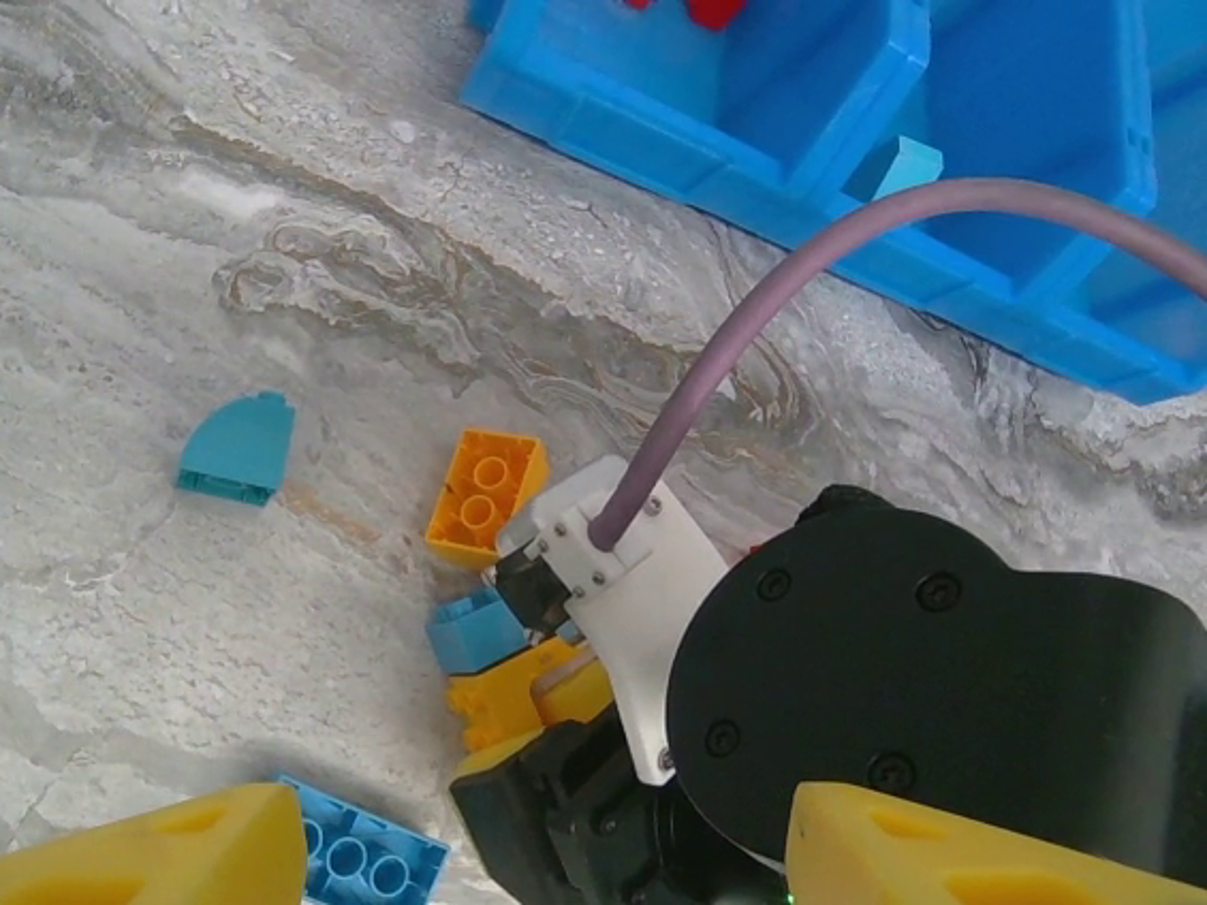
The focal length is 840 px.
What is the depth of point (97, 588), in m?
0.271
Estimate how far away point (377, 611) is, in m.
0.310
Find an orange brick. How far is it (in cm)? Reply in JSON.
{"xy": [488, 494], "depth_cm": 31.0}
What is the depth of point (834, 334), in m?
0.441
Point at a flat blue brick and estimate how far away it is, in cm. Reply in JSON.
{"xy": [355, 856], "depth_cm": 27.3}
